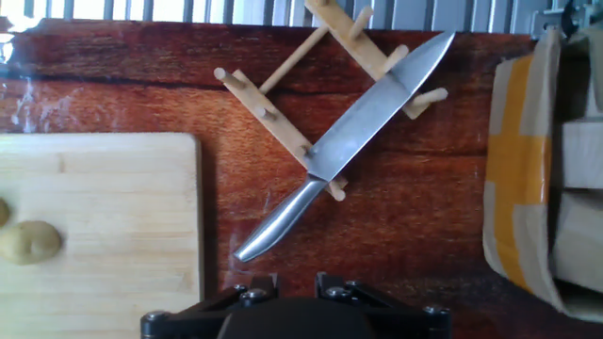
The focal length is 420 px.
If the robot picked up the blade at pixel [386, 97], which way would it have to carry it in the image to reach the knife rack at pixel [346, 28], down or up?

up

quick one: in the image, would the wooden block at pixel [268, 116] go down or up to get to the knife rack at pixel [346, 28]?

up

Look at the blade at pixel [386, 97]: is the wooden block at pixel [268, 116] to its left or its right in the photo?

left

